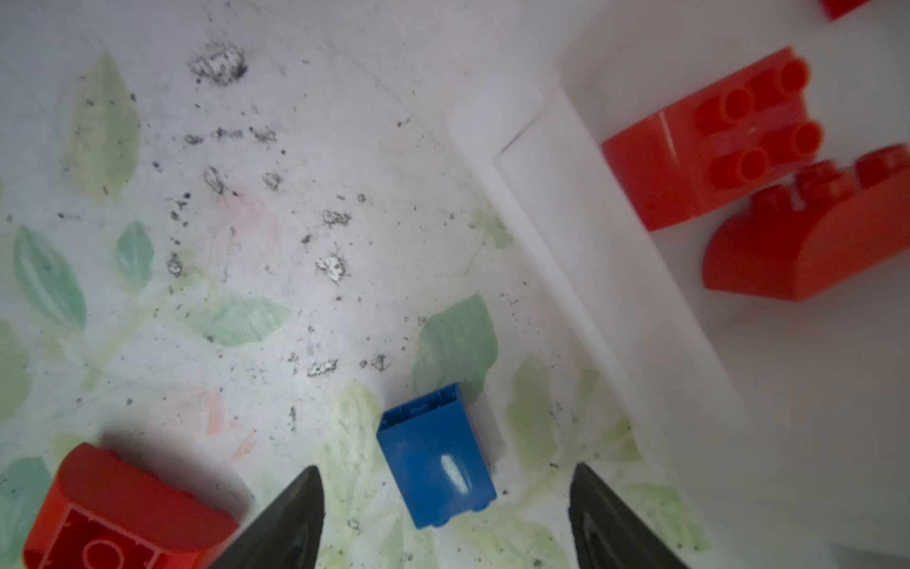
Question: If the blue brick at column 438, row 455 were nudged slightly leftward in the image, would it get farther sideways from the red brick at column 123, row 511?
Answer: No

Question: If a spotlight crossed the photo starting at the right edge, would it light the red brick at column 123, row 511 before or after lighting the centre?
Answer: After

